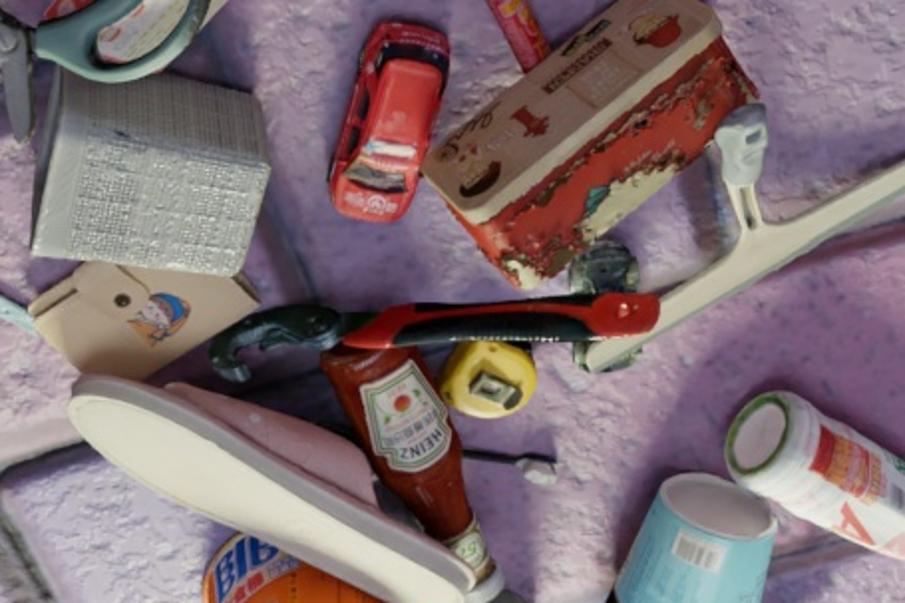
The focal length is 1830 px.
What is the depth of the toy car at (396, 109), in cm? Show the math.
Edges: (417, 22), (360, 220)
Physical span ≈ 11.4 cm
Apparent span = √((417 - 360)² + (220 - 22)²) = 206 px
Distance = focal length × physical span / apparent span = 1830 × 11.4 / 206 = 101.3 cm
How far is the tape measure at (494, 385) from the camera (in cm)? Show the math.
Edges: (439, 380), (538, 380)
Physical span ≈ 6.1 cm
Apparent span = 538 - 439 = 99 px
Distance = focal length × physical span / apparent span = 1830 × 6.1 / 99 = 112.8 cm
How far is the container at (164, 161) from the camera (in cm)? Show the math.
Edges: (35, 173), (270, 173)
Physical span ≈ 12.6 cm
Apparent span = 270 - 35 = 235 px
Distance = focal length × physical span / apparent span = 1830 × 12.6 / 235 = 98.1 cm
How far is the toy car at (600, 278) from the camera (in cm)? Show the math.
Edges: (605, 239), (607, 371)
Physical span ≈ 8.0 cm
Apparent span = √((607 - 605)² + (371 - 239)²) = 132 px
Distance = focal length × physical span / apparent span = 1830 × 8.0 / 132 = 110.9 cm
